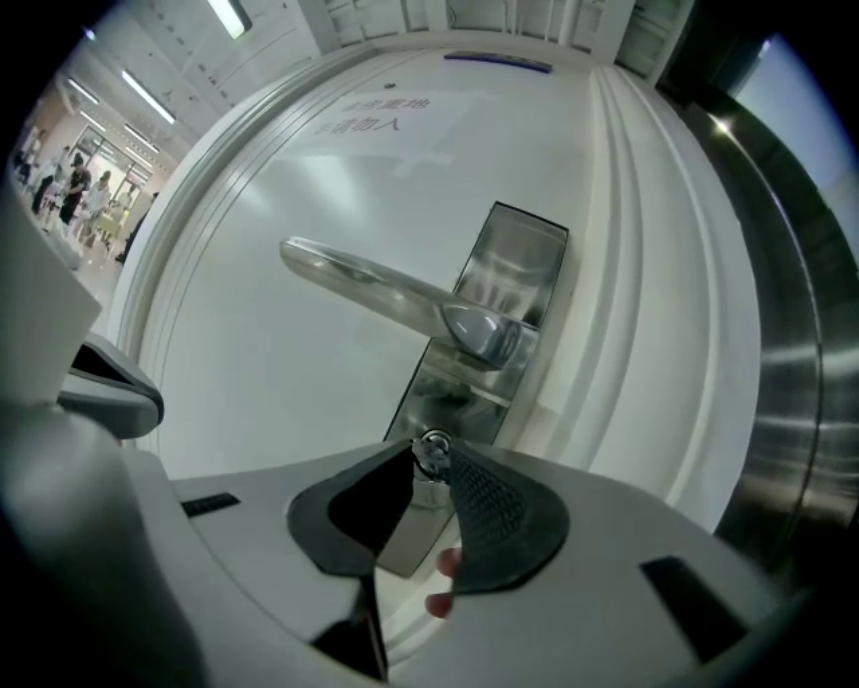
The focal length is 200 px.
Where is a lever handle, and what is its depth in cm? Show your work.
Location: (487, 335)
Endpoints: (393, 320), (411, 276)
Size in pixels = √((411 - 393)² + (320 - 276)²) = 48 px
Actual size ≈ 1.9 cm
Depth = focal length · actual size / size in pixels = 200 · 1.9 / 48 = 7.9 cm
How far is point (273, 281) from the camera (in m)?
0.172
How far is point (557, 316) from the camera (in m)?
0.131
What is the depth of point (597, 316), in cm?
10.1
